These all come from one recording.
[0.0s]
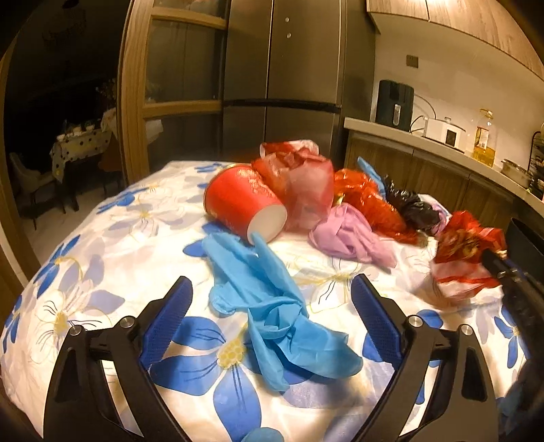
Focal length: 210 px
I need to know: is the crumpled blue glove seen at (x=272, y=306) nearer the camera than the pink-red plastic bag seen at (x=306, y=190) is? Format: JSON {"estimate": true}
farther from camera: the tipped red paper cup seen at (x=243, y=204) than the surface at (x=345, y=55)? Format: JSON {"estimate": false}
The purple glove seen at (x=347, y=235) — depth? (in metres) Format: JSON {"estimate_m": 0.218}
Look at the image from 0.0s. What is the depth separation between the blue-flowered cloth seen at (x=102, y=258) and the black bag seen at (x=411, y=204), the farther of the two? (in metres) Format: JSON {"estimate_m": 0.070}
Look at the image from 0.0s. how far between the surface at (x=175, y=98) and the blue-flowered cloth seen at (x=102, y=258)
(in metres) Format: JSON {"estimate_m": 1.146}
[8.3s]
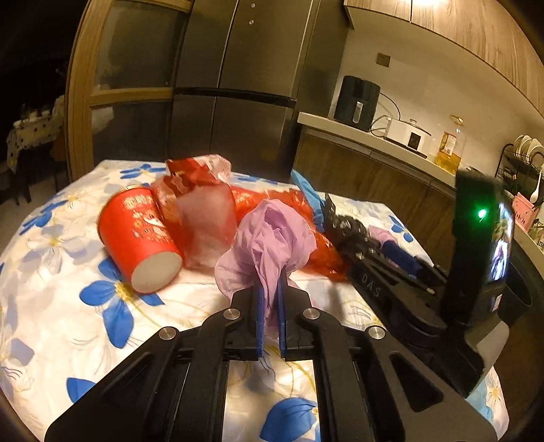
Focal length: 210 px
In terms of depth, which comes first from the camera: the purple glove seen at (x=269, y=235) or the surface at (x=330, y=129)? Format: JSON {"estimate": "purple glove seen at (x=269, y=235)"}
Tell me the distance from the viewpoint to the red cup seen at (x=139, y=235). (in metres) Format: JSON {"estimate_m": 0.144}
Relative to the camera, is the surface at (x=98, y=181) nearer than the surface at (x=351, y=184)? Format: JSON {"estimate": true}
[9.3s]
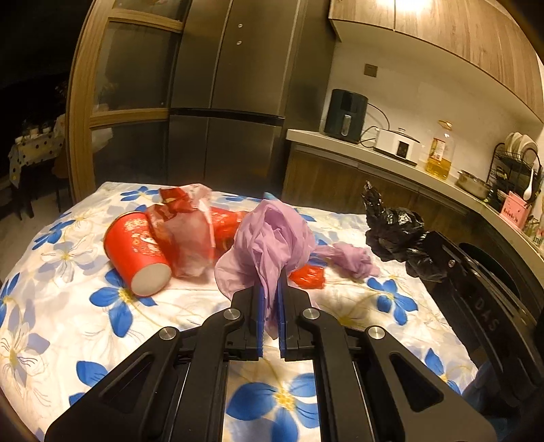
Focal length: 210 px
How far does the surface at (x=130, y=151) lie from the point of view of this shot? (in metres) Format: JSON {"estimate_m": 0.975}
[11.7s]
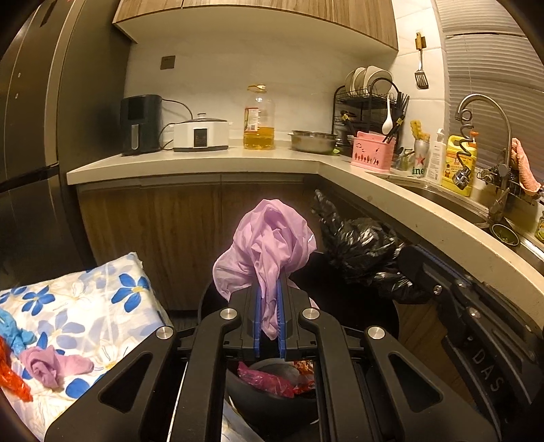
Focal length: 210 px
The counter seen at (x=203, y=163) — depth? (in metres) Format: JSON {"estimate_m": 0.636}
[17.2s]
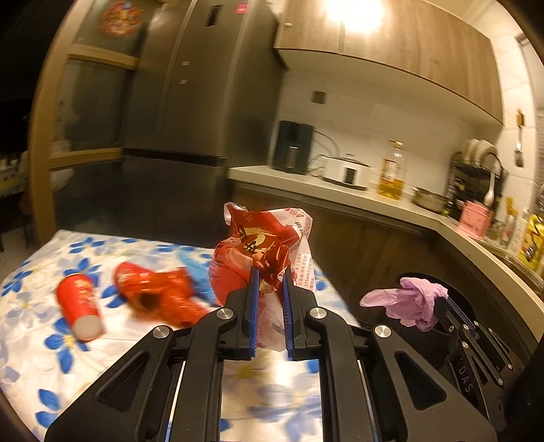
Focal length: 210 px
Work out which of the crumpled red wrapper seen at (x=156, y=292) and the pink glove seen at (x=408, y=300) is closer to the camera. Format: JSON {"estimate": "pink glove"}
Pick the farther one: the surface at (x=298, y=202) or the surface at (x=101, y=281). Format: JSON {"estimate": "surface at (x=298, y=202)"}
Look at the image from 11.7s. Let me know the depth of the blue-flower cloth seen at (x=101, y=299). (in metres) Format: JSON {"estimate_m": 0.258}
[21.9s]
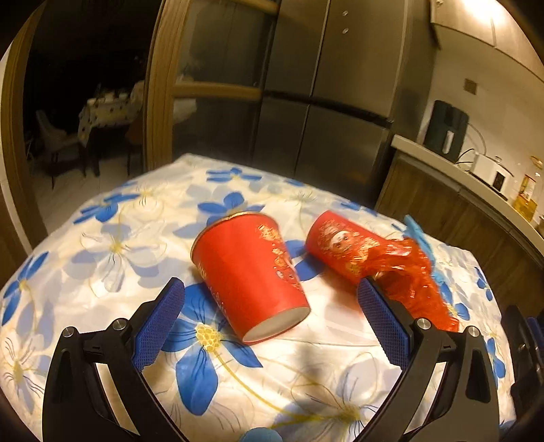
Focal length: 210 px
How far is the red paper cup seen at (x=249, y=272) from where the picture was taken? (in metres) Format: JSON {"estimate_m": 0.125}
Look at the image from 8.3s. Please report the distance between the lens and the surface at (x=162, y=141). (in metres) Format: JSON {"estimate_m": 1.120}
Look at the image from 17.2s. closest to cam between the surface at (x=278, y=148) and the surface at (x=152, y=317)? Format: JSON {"estimate": "surface at (x=152, y=317)"}
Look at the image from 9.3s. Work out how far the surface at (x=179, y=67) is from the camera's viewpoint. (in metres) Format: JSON {"estimate_m": 0.858}
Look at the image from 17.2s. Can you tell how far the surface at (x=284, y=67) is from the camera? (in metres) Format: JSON {"estimate_m": 1.159}
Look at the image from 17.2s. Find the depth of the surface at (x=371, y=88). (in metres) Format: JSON {"estimate_m": 1.091}
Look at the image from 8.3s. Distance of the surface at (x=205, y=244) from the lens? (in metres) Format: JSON {"estimate_m": 0.177}
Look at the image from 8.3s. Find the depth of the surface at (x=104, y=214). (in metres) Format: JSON {"estimate_m": 0.154}
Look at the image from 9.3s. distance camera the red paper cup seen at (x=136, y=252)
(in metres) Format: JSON {"estimate_m": 0.184}
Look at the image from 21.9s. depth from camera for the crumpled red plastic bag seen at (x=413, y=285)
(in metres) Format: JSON {"estimate_m": 0.148}
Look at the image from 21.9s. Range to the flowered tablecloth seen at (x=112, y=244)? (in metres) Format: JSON {"estimate_m": 0.174}
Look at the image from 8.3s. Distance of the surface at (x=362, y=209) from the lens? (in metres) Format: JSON {"estimate_m": 0.468}
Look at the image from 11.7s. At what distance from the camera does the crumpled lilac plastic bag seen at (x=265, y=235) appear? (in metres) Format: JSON {"estimate_m": 0.113}
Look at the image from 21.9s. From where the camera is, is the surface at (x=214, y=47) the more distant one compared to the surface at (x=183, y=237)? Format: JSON {"estimate": true}
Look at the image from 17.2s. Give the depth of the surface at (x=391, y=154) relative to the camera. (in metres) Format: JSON {"estimate_m": 1.017}
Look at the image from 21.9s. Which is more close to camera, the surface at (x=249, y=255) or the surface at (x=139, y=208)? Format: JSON {"estimate": "surface at (x=249, y=255)"}
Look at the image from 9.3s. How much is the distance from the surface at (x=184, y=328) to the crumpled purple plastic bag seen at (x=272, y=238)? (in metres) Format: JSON {"estimate_m": 0.146}
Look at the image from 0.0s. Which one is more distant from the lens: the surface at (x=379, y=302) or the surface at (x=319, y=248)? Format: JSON {"estimate": "surface at (x=319, y=248)"}
